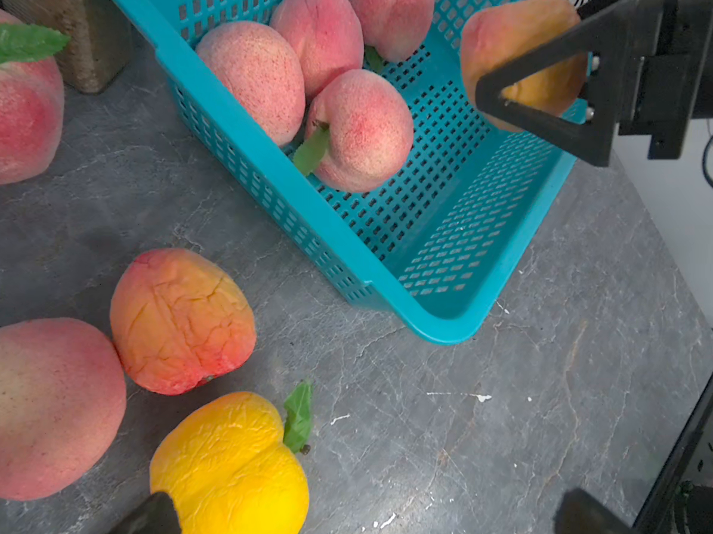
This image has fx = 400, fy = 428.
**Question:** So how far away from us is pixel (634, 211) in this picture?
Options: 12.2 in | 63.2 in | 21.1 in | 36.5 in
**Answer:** 21.1 in

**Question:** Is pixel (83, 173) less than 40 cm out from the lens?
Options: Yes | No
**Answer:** Yes

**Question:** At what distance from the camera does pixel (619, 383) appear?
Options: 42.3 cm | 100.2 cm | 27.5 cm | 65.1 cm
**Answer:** 42.3 cm

